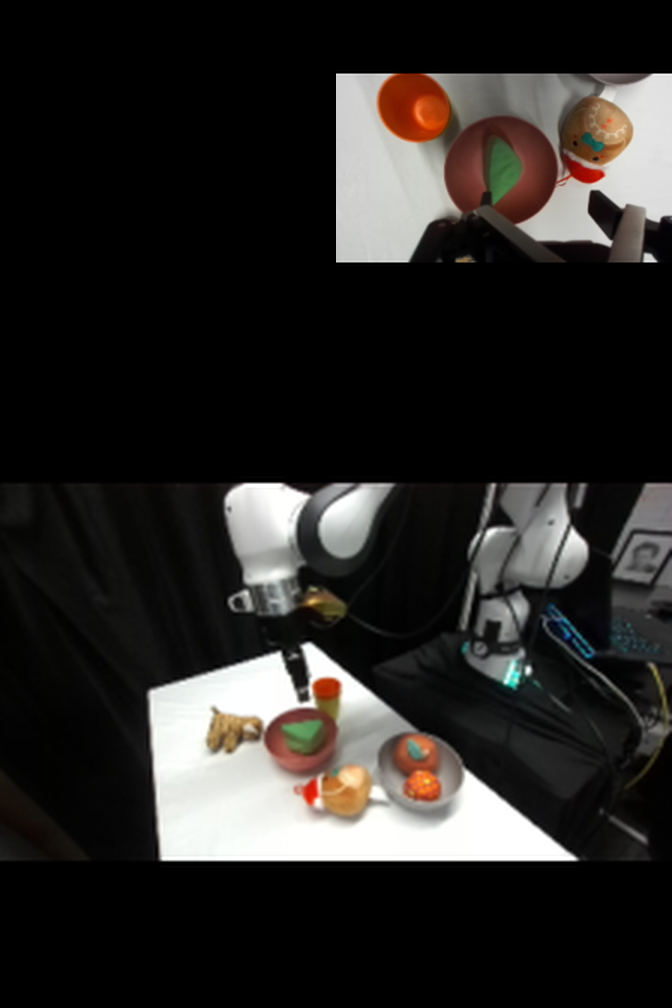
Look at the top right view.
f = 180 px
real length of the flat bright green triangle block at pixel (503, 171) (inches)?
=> 3.8
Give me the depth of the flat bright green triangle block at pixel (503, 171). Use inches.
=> 12.3
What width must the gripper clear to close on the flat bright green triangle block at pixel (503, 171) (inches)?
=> 2.5
